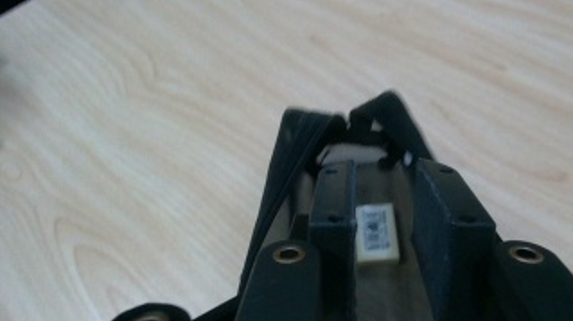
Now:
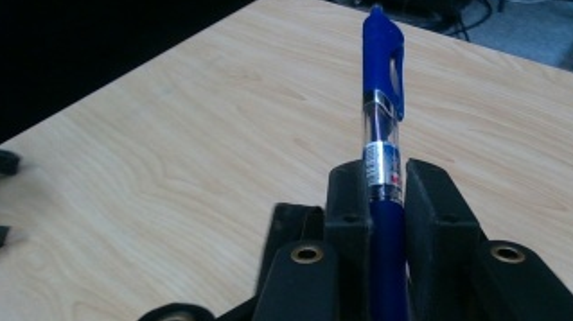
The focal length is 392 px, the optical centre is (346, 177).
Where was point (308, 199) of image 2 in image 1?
[325, 107]
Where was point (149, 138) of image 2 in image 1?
[138, 33]
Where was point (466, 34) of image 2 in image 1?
out of view
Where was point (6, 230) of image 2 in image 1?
out of view
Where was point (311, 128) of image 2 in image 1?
[330, 23]
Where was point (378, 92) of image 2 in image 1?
moved
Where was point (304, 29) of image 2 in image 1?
out of view
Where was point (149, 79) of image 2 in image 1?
out of view
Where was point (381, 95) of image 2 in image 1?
moved
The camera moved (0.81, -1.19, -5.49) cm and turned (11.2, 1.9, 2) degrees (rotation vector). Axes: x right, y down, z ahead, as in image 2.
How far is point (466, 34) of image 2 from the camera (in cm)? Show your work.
Match in image 1: out of view, so can't triangulate
Depth by eye: about 161.3 cm
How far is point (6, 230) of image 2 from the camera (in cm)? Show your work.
Match in image 1: out of view, so can't triangulate
Depth by eye: about 32.5 cm
